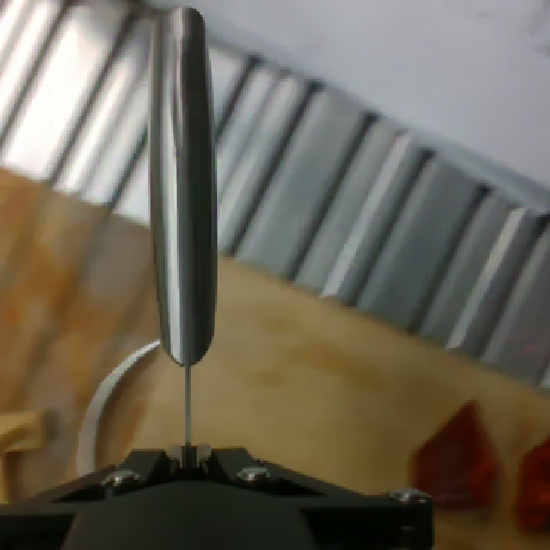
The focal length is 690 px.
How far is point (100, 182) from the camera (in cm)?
42.9
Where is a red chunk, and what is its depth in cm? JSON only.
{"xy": [457, 468], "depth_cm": 37.9}
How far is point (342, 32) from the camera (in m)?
0.414
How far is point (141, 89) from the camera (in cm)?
42.9
